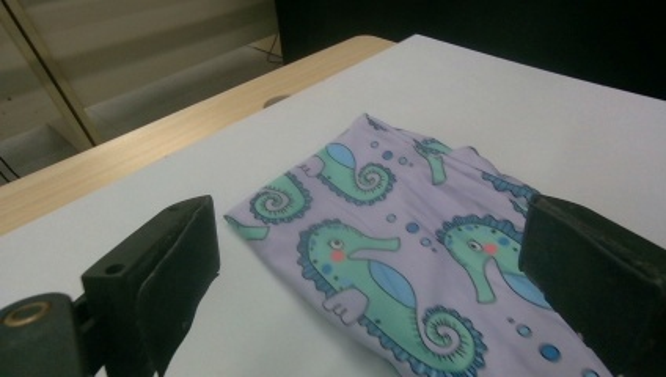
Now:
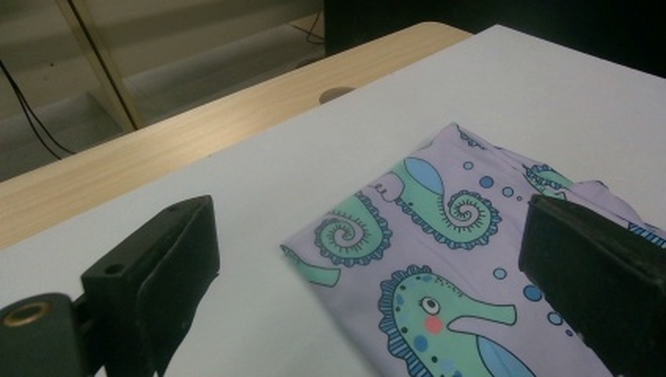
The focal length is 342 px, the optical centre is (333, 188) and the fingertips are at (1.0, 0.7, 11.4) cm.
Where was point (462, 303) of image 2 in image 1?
[361, 241]
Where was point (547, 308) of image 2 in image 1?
[422, 237]
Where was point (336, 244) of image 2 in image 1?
[267, 209]
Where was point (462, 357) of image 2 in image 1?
[357, 274]
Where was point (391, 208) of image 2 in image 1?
[313, 181]
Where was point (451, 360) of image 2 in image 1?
[348, 277]
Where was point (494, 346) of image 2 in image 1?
[380, 265]
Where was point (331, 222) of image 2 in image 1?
[263, 194]
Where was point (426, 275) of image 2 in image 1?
[336, 225]
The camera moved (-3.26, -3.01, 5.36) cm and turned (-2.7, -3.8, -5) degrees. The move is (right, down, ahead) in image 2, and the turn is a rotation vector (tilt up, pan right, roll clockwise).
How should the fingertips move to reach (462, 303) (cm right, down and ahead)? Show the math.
Match in image 1: (361, 241)
Lens distortion: small
Without the rotation = (361, 241) rotated by (2.7, 3.8, 5) degrees = (380, 228)
Parallax in x = 380 - 462 = -82 px
Pixels from centre = 380 - 333 = 47 px
Depth = (focal length * move right - pixels from centre * move ahead) / parallax = (342 * (-3.26) - 47 * 5.36) / (-82) = (-1114.92 - 251.92) / (-82) = -1366.84 / (-82) = 16.7 cm
Right of the camera = (x - centre x) * depth / focal length = (462 - 333) * 16.7 / 342 = 6.3 cm
Down from the camera = (y - centre y) * depth / focal length = (303 - 188) * 16.7 / 342 = 5.6 cm
Offset = (right, down, depth) - fingertips = (6.3, 5.6, 16.7) - (1.0, 0.7, 11.4) = (5.3, 4.9, 5.3) cm
Is that point where the fingertips would close? no
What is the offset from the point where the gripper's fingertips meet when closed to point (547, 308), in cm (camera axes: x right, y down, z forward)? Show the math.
Match in image 1: (422, 237)
Lens distortion: small
Without the rotation = (422, 237) rotated by (2.7, 3.8, 5) degrees = (442, 230)
Parallax in x = 442 - 547 = -105 px
Pixels from centre = 442 - 333 = 109 px
Depth = (focal length * move right - pixels from centre * move ahead) / parallax = (342 * (-3.26) - 109 * 5.36) / (-105) = (-1114.92 - 584.24) / (-105) = -1699.16 / (-105) = 16.2 cm
Right of the camera = (x - centre x) * depth / focal length = (547 - 333) * 16.2 / 342 = 10.1 cm
Down from the camera = (y - centre y) * depth / focal length = (308 - 188) * 16.2 / 342 = 5.7 cm
Offset = (right, down, depth) - fingertips = (10.1, 5.7, 16.2) - (1.0, 0.7, 11.4) = (9.1, 5.0, 4.8) cm
Is that point where the fingertips would close? no
